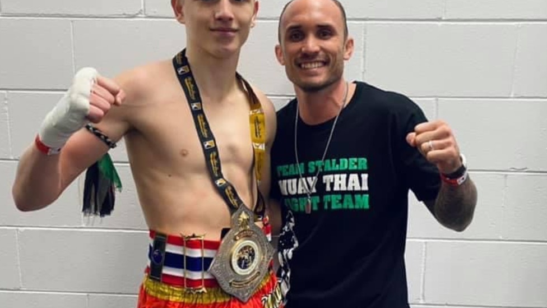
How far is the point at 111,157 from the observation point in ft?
4.22

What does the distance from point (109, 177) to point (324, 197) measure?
0.48 metres

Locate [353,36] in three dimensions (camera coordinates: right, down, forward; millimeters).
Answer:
(215, -315, 1191)

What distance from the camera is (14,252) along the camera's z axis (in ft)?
4.48

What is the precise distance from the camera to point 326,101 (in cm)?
103

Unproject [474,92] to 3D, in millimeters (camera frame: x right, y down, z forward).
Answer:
(544, -166, 1195)

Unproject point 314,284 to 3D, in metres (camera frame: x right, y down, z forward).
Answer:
(0.09, 0.30, 1.03)

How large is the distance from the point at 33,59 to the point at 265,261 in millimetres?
856

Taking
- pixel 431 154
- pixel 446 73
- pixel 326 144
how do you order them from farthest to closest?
pixel 446 73, pixel 326 144, pixel 431 154

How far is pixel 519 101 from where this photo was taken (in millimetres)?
1191

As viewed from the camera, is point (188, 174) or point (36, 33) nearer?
point (188, 174)

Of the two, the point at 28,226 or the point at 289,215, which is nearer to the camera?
the point at 289,215

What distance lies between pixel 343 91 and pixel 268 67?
0.92ft

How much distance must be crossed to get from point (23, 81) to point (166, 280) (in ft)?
2.46

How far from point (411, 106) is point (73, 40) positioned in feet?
2.99

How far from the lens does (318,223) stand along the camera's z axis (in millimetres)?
1015

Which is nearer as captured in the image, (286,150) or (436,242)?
(286,150)

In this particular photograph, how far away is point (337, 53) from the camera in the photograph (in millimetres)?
973

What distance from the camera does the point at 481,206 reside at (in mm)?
1247

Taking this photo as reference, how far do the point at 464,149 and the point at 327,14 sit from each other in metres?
0.57

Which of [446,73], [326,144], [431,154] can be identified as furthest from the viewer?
[446,73]

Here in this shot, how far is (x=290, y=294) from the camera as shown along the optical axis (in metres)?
1.05

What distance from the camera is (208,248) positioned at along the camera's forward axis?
907 mm
